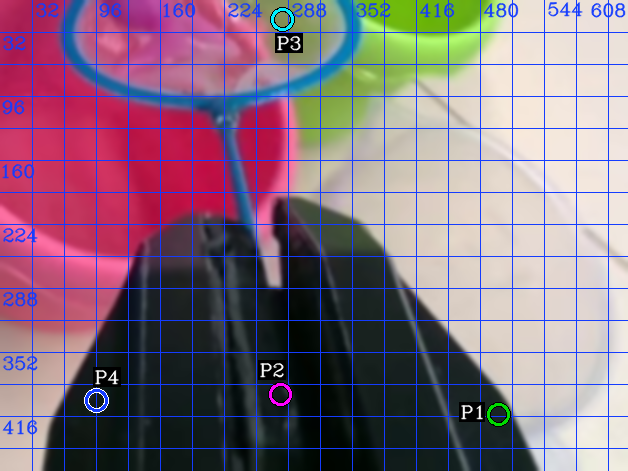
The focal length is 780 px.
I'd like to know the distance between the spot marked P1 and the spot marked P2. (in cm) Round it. about 2 cm
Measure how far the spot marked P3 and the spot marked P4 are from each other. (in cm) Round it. about 16 cm
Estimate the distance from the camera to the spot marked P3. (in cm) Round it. about 21 cm
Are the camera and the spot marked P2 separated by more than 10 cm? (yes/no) no
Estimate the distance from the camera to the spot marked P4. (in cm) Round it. about 6 cm
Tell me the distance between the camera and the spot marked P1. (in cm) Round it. about 7 cm
